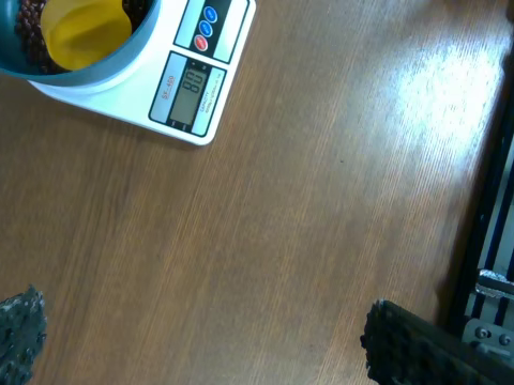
fingertips → the yellow scoop at (85, 25): 266 millimetres
Wrist-cam up/down from the gripper axis toward the scale at (163, 92): up
the scale at (163, 92) left/right of gripper: left
the scale at (163, 92) range from camera: 320 millimetres
